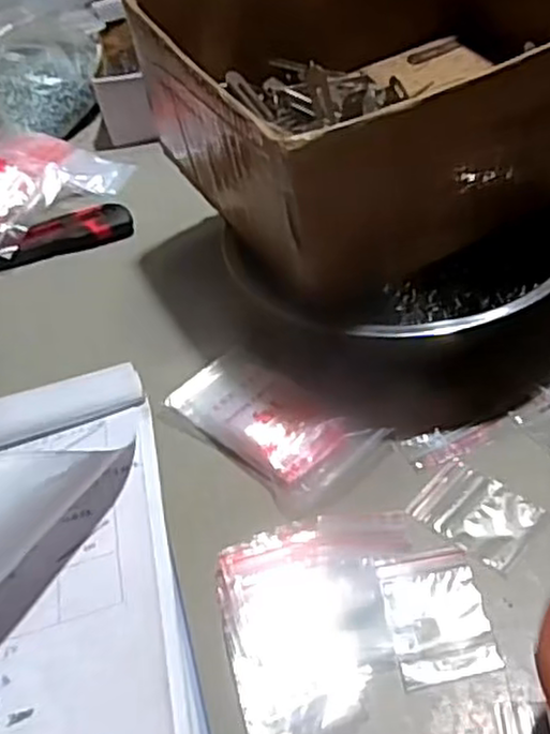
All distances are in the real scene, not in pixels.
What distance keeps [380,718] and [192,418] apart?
0.746 feet

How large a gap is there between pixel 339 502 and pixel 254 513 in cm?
5.2

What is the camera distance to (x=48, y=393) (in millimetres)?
527

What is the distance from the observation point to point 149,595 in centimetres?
40.6

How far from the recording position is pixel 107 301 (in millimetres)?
614

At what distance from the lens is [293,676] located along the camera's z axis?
367 mm

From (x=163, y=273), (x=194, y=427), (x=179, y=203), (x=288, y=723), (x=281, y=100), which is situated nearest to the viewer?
(x=288, y=723)

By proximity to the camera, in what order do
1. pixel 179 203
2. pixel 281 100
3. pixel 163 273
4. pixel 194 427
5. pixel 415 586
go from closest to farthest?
1. pixel 415 586
2. pixel 194 427
3. pixel 281 100
4. pixel 163 273
5. pixel 179 203

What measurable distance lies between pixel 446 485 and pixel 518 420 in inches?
2.66

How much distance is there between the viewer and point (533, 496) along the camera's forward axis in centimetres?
41.5

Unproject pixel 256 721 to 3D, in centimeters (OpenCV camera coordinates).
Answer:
(-0.8, 16.7, 35.4)

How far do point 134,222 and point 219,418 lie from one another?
0.905 ft

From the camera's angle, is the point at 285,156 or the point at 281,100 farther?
the point at 281,100

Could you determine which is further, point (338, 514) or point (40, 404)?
point (40, 404)

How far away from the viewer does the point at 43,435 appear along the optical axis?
0.502 m

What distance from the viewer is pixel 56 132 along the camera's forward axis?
80.6 cm

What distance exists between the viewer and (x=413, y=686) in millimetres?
355

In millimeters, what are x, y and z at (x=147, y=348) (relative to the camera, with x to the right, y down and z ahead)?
(-91, -13, 567)

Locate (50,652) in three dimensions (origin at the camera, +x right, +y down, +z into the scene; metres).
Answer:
(-0.112, 0.146, 0.398)

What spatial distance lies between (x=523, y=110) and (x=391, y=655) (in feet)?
1.025

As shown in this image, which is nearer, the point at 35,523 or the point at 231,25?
the point at 35,523

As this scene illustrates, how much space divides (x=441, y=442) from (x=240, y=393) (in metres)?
0.132

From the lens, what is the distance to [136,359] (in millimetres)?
558
